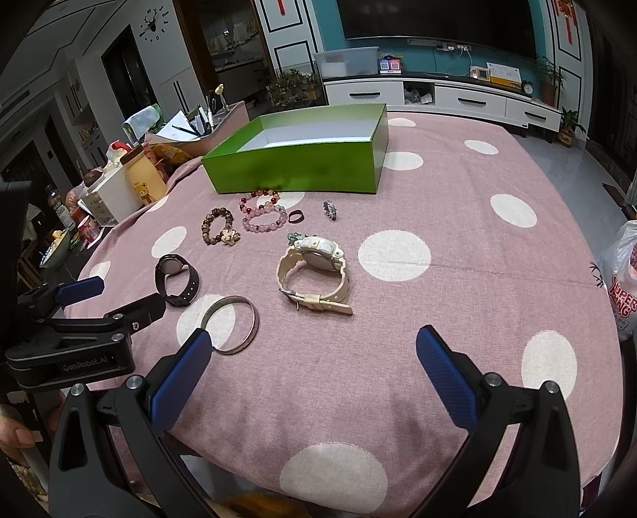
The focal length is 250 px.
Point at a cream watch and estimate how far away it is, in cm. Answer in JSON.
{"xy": [319, 252], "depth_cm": 20.8}
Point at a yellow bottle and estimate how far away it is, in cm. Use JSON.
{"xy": [142, 175], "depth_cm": 41.9}
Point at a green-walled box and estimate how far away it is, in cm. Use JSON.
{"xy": [321, 148], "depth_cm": 27.7}
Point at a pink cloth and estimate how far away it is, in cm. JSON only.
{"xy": [330, 412], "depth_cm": 14.9}
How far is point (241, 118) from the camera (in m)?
0.583
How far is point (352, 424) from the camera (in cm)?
14.0
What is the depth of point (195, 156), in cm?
56.0
